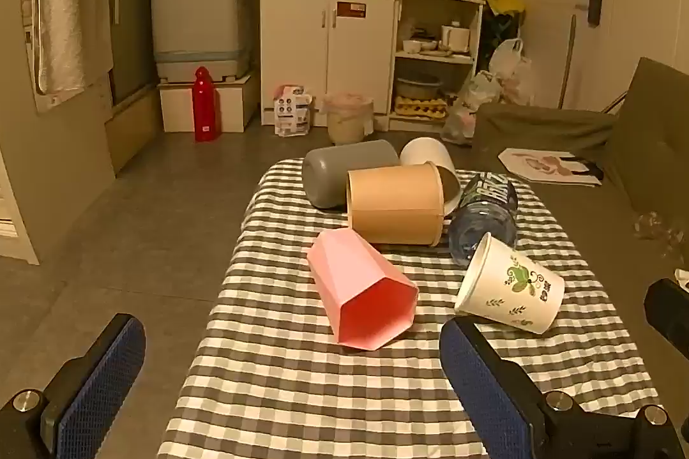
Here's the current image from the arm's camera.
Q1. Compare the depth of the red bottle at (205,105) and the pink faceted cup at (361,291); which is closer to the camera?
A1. the pink faceted cup

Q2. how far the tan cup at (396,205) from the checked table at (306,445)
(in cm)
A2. 22.5 cm

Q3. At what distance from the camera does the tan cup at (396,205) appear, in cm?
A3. 35.6 cm

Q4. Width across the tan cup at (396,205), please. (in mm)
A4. 91 mm

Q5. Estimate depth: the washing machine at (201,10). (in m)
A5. 1.758 m

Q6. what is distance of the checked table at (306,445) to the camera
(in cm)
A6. 21.4 cm

